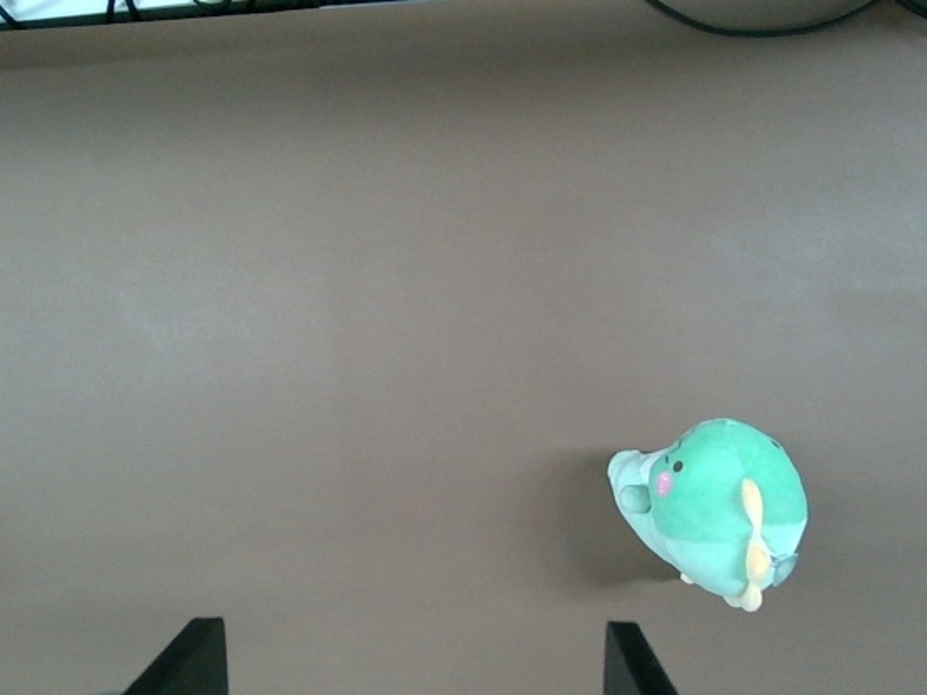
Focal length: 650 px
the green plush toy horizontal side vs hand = right
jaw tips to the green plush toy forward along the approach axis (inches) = 10.2
